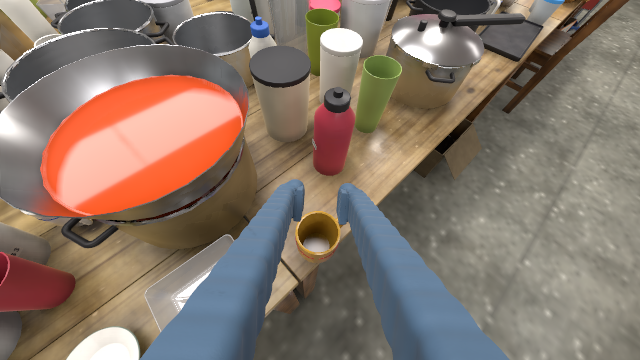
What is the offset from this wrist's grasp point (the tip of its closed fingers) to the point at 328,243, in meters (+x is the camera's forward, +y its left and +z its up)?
(0.168, -0.016, -0.100)

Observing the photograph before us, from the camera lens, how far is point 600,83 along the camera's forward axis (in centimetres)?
209.0

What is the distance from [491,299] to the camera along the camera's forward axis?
115.5 centimetres

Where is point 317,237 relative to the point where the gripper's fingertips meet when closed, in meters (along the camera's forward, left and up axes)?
(0.173, 0.006, -0.089)

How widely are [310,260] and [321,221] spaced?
0.072 m

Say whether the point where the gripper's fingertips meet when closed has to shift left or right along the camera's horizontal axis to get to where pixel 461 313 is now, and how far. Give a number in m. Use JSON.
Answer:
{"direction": "right", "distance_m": 0.048}

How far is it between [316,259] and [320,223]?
0.072 metres

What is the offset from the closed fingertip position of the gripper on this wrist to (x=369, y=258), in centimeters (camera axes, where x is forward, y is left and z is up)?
(-15.5, -3.0, -2.2)

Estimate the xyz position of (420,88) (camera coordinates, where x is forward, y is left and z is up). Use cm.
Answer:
(62.2, -26.5, 24.1)

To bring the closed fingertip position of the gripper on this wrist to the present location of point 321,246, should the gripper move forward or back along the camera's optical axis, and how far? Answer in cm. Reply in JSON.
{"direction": "forward", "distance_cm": 16.4}

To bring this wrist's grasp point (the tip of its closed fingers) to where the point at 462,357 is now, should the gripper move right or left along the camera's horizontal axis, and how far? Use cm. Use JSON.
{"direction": "right", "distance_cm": 3.7}

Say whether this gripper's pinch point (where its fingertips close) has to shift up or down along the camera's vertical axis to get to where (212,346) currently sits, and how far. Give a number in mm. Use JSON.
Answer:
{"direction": "down", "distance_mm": 17}

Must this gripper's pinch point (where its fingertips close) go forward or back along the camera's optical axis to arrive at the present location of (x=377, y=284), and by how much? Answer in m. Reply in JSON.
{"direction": "back", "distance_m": 0.178}

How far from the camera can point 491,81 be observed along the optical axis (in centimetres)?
76.6

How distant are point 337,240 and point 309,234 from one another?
0.105 meters

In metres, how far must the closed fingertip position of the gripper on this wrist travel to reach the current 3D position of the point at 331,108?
0.179

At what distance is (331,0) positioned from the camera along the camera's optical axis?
70.1 cm

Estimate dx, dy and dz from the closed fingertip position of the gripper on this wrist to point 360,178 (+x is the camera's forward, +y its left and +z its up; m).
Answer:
(0.253, -0.094, 0.030)

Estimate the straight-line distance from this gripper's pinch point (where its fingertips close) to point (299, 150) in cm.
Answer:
30.8

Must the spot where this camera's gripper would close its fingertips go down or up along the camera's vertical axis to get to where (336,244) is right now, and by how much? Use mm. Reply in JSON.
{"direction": "down", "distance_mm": 78}
